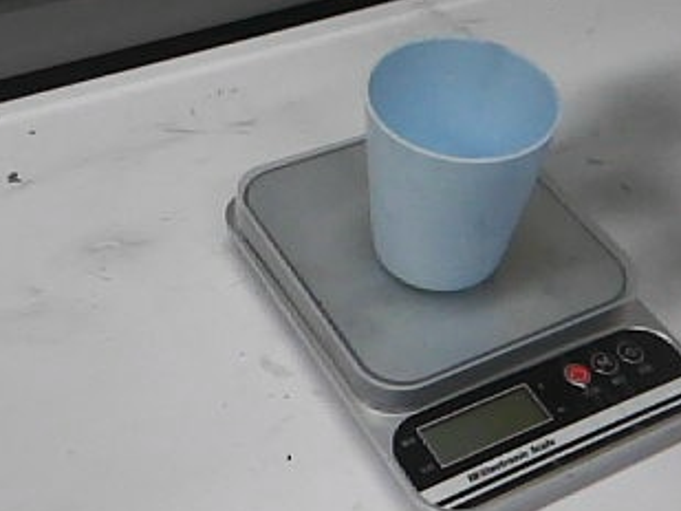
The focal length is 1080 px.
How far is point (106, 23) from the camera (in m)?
0.58
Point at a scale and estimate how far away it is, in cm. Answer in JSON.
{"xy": [507, 390], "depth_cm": 44.7}
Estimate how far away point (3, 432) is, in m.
0.44
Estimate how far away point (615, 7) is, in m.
0.69
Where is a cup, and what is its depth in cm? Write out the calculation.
Position in the image: (463, 111)
Edges: (462, 38), (462, 289)
Apparent size = 289 - 38 = 251 px
Actual size ≈ 10.1 cm
Depth = focal length × actual size / apparent size = 1080 × 10.1 / 251 = 43.5 cm
